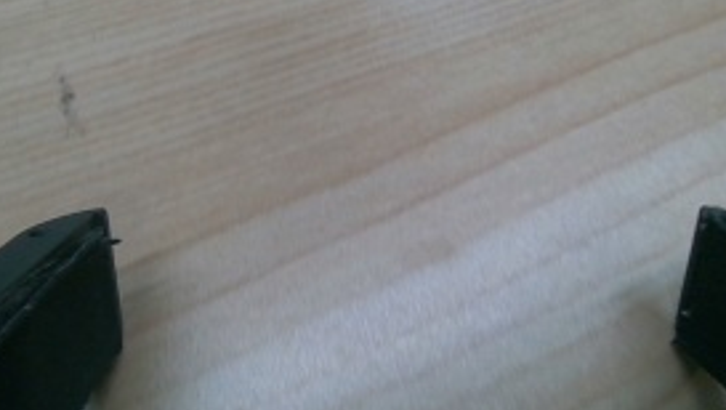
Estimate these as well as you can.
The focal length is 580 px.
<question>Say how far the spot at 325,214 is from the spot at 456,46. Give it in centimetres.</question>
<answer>4.8 cm</answer>
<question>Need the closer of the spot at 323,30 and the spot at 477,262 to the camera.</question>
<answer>the spot at 477,262</answer>
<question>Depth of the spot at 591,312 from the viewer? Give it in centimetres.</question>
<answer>9.9 cm</answer>
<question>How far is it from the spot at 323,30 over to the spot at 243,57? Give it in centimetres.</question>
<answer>1.8 cm</answer>
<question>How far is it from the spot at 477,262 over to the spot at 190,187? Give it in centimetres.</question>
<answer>5.4 cm</answer>
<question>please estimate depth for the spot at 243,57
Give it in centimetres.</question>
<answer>12.1 cm</answer>
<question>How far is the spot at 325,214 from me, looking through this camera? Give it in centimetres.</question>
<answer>10.6 cm</answer>
